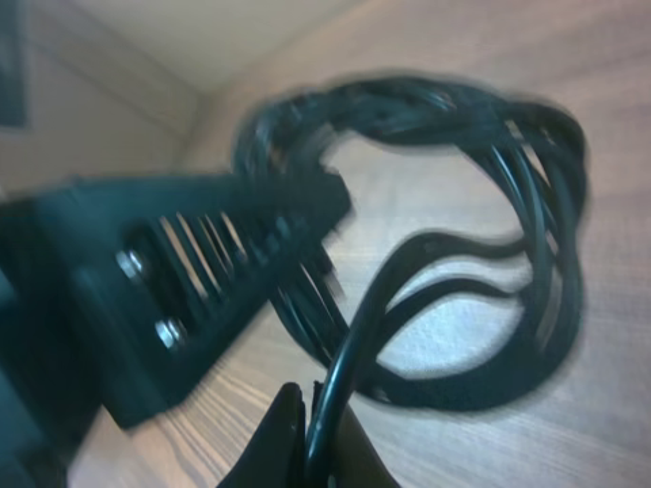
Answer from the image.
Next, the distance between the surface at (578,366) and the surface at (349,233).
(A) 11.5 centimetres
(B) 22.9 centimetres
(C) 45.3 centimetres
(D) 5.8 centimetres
(B)
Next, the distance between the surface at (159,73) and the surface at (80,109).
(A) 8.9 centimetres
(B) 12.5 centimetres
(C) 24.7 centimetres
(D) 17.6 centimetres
(D)
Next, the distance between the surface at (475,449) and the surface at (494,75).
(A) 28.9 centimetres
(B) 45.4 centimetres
(A)
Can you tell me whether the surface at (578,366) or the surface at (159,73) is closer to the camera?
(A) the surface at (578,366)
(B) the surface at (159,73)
(A)
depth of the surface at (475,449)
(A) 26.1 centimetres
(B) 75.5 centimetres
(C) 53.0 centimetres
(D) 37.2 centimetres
(A)
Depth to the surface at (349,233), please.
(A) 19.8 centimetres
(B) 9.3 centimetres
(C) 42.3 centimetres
(C)
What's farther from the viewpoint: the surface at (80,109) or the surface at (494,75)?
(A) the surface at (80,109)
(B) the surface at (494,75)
(A)
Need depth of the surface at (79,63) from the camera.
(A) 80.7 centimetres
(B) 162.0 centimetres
(A)
